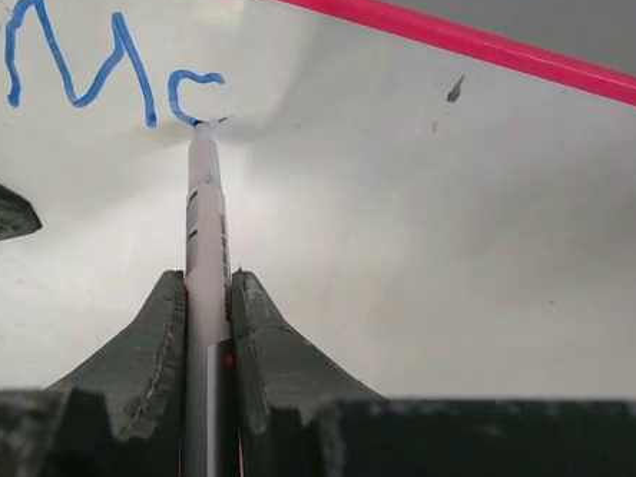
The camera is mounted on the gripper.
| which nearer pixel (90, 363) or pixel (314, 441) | pixel (314, 441) |
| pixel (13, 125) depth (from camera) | 18cm |
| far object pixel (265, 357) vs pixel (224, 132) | pixel (224, 132) |
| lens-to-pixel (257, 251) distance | 21cm |
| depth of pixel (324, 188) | 19cm |
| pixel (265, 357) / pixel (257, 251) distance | 12cm |
